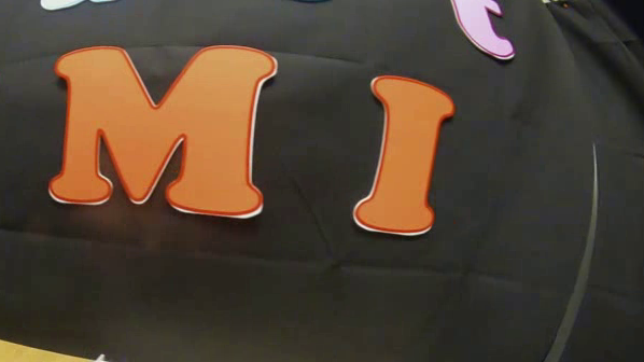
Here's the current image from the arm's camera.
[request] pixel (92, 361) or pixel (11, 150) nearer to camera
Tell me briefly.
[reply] Should be pixel (11, 150).
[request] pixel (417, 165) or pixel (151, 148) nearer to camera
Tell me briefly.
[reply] Should be pixel (151, 148).
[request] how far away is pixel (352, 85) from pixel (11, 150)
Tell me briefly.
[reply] About 60.7 centimeters apart.
